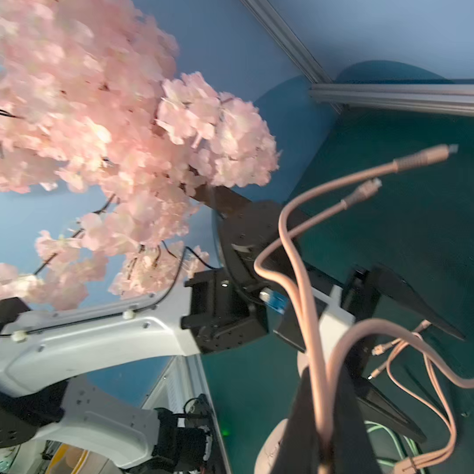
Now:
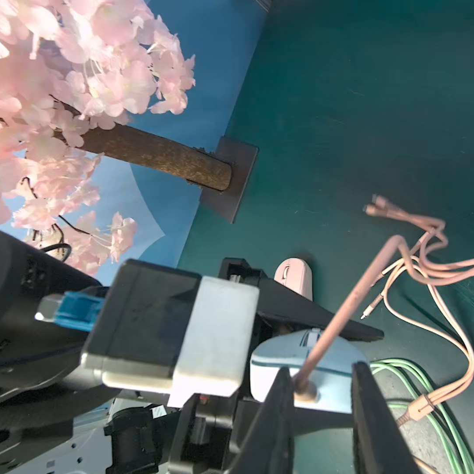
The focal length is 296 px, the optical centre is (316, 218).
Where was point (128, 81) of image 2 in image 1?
[243, 168]
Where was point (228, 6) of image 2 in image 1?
[311, 108]
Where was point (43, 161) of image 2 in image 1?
[167, 201]
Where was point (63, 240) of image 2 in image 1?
[157, 258]
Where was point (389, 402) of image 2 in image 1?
[380, 458]
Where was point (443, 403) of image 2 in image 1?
[425, 469]
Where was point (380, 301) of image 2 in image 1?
[384, 368]
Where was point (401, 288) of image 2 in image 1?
[404, 361]
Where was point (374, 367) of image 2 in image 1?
[371, 424]
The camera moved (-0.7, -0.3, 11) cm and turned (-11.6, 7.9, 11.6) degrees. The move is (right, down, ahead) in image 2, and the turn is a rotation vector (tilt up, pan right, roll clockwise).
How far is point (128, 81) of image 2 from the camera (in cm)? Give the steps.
Match in image 1: (243, 168)
Lens distortion: small, but non-square pixels can throw off triangulation
Estimated depth ≈ 26.6 cm
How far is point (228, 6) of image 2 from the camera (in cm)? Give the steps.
Match in image 1: (311, 108)
Lens distortion: small, but non-square pixels can throw off triangulation
Estimated depth ≈ 62.1 cm
